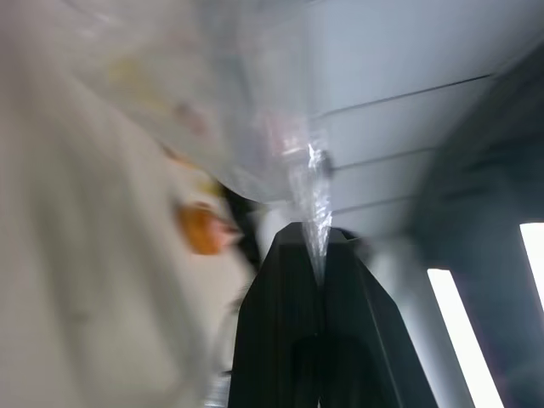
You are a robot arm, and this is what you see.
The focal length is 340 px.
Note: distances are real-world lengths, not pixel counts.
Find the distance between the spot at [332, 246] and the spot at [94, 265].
approximately 167 millimeters

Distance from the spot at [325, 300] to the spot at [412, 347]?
approximately 17 millimeters

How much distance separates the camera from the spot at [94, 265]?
approximately 192 millimeters

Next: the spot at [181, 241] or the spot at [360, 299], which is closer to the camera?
the spot at [360, 299]

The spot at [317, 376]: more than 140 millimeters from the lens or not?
no

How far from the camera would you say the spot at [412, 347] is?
approximately 59 millimeters

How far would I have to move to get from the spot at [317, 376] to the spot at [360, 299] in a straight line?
approximately 16 millimeters

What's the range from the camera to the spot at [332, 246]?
approximately 74 millimeters

